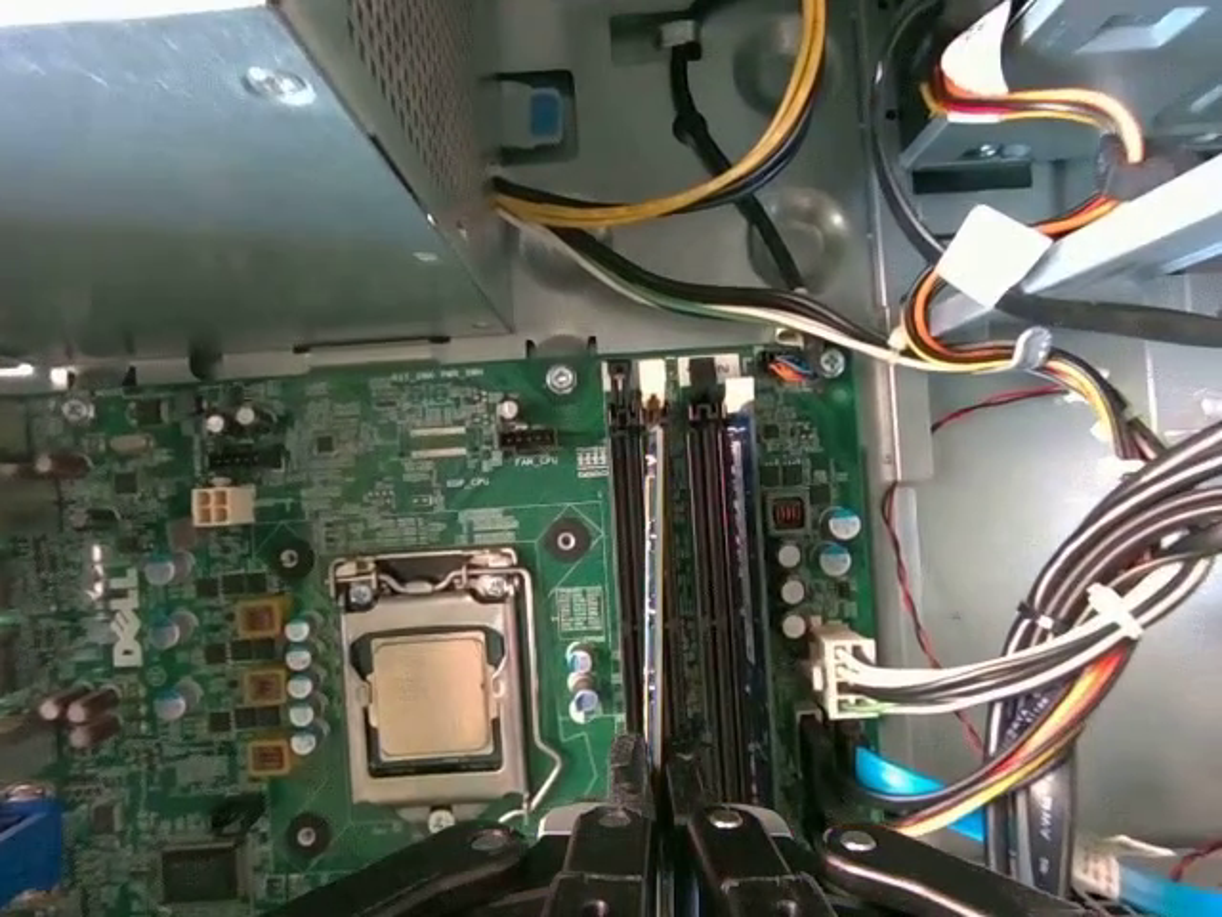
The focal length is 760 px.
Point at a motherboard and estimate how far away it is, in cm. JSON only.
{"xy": [329, 616], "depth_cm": 20.1}
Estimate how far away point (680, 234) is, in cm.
21.5
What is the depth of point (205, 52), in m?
0.07
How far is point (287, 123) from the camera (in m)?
0.08
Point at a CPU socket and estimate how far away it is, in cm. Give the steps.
Position in the image: (434, 702)
Edge pixels: (428, 553), (444, 801)
Size in the image = √((444 - 428)² + (801 - 553)²) = 249 px
True size ≈ 6.5 cm
Distance = focal length × true size / size in the image = 760 × 6.5 / 249 = 19.8 cm
